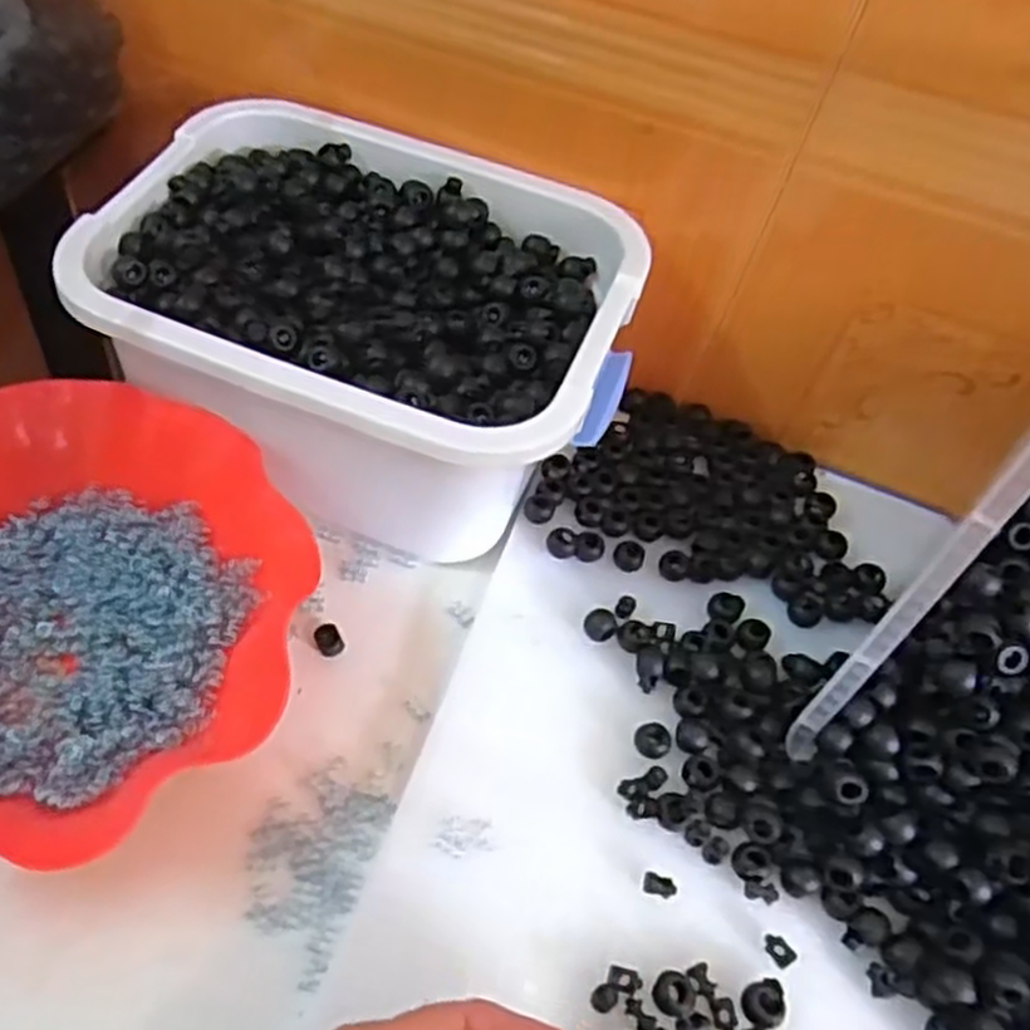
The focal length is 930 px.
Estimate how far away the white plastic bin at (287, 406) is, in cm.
47.5
